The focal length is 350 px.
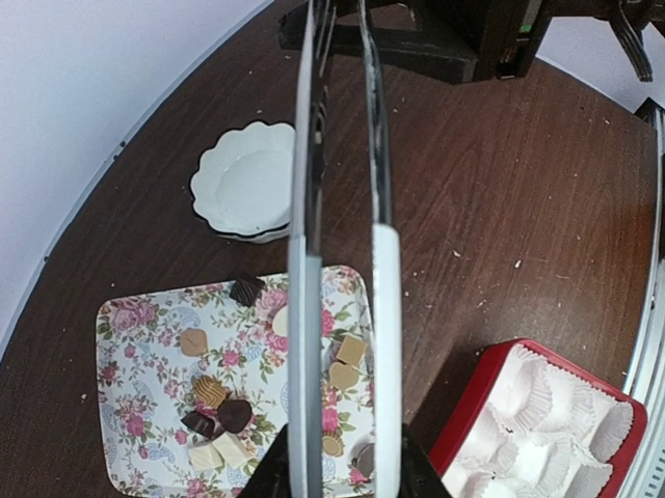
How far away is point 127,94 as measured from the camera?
40.5 cm

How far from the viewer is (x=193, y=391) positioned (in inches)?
12.02

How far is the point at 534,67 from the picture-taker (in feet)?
1.416

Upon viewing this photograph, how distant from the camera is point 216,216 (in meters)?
0.346

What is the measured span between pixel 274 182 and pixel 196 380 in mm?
222

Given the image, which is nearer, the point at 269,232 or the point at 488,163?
the point at 269,232

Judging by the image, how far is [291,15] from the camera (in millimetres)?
120

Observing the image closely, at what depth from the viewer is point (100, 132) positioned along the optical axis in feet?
1.297

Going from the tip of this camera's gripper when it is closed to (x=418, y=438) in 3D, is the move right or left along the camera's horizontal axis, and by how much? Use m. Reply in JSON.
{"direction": "right", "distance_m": 0.069}

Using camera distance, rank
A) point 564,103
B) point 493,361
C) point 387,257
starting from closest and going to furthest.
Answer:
point 387,257
point 493,361
point 564,103

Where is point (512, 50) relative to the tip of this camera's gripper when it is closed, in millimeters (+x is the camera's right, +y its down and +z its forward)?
(66, -134, 16)

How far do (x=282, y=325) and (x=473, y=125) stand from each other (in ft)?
1.070

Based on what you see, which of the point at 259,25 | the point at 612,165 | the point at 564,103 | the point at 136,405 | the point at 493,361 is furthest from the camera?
the point at 259,25

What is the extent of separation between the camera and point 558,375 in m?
0.276

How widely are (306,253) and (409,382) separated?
10.99 inches

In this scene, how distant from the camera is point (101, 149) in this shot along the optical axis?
41.1 cm

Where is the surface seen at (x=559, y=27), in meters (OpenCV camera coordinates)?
(0.350, -0.372, 0.402)

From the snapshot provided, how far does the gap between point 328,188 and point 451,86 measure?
0.229 m

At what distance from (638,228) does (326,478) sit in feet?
1.538

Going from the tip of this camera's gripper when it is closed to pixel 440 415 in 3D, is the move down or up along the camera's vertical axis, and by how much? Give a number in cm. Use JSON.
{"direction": "down", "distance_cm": 9.2}

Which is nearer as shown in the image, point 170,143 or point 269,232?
point 269,232

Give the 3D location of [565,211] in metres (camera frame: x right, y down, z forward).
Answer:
(0.263, -0.057, 0.352)

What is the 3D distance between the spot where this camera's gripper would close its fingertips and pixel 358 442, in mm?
224

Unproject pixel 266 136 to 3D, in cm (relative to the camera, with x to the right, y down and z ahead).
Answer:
(-8.3, -13.6, 36.6)

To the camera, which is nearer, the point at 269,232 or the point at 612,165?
the point at 269,232

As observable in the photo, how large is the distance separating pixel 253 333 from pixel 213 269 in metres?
0.082

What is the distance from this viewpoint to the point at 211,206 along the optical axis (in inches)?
13.78
